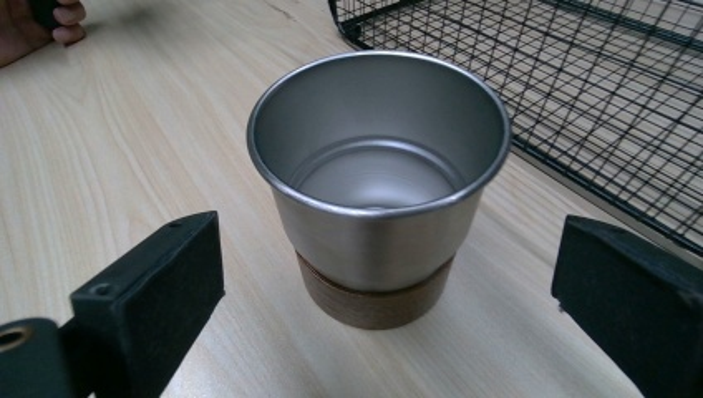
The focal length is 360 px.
> Could you check if point (478, 314) is closer to the camera than 8 cm?
nope
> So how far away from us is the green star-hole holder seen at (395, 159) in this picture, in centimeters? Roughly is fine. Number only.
green star-hole holder not found
> Estimate depth: the steel cup seen at (377, 181). Answer in centimeters. Roughly is fine. Number only.
16
